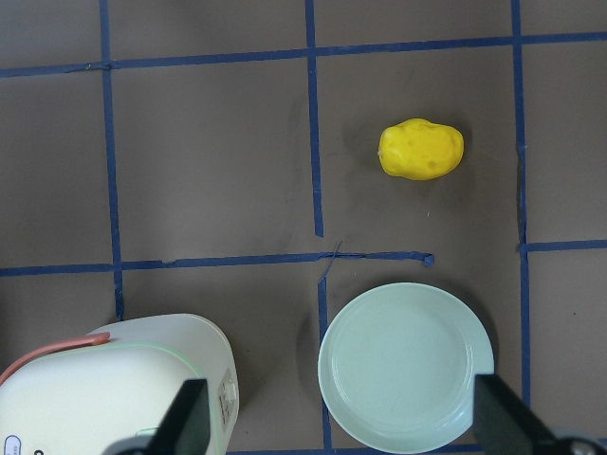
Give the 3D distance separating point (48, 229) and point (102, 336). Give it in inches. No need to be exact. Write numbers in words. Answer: eight inches
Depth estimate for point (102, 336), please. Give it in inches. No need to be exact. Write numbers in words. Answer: fifteen inches
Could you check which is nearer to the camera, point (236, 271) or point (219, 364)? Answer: point (219, 364)
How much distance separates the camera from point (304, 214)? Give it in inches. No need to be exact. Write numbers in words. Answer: twenty inches
